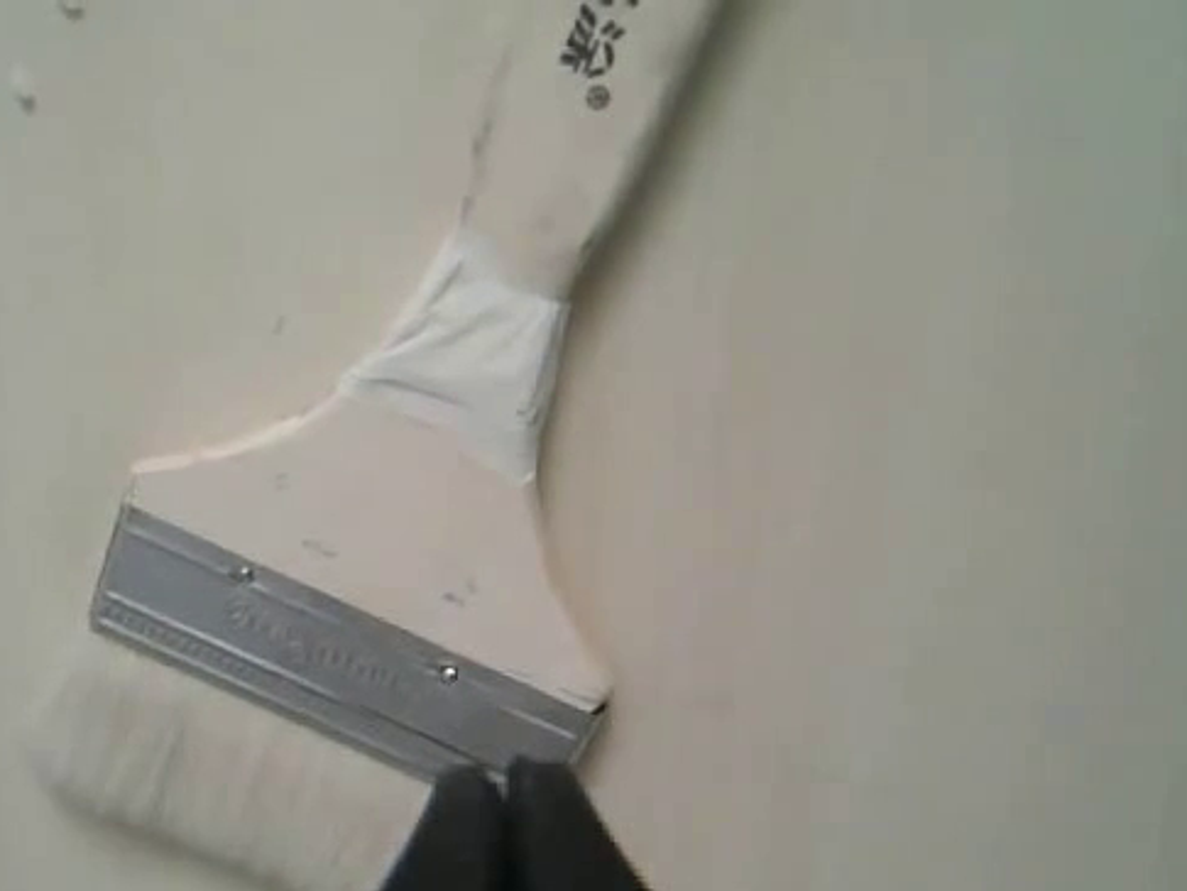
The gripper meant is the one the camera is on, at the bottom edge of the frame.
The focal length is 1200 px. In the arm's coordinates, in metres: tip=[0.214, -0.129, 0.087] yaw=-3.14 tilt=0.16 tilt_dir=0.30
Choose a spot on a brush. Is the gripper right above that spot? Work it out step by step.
Brush: pixel (358, 625)
Going straight down, the gripper lands at: (590, 495)
Gap right in the picture ≈ -0.040 m
Gap up in the picture ≈ -0.023 m
Picture right, in the arm's axes = (cos(yaw), sin(yaw)) = (cos(-3.14), sin(-3.14)) = (-1.000, -0.002)
Picture up, in the arm's axes = (-sin(yaw), cos(yaw)) = (0.002, -1.000)
Move = gap right × picture right + gap up × picture up = -0.040 × (-1.000, -0.002) + (-0.023) × (0.002, -1.000) = (0.040, 0.023) m
Goal = tip + move = (0.214, -0.129) + (0.040, 0.023) = (0.254, -0.106) m
Distance to move = √(0.040² + 0.023²) = 0.046 m
Lined up (within 0.02 m)? 0.046 ≥ 0.02, so no
